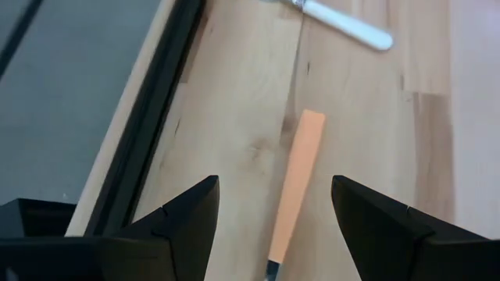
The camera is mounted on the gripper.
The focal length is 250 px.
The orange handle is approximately 15 millimetres in width.
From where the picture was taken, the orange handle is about 180 millimetres away.
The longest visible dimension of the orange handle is 111 millimetres.
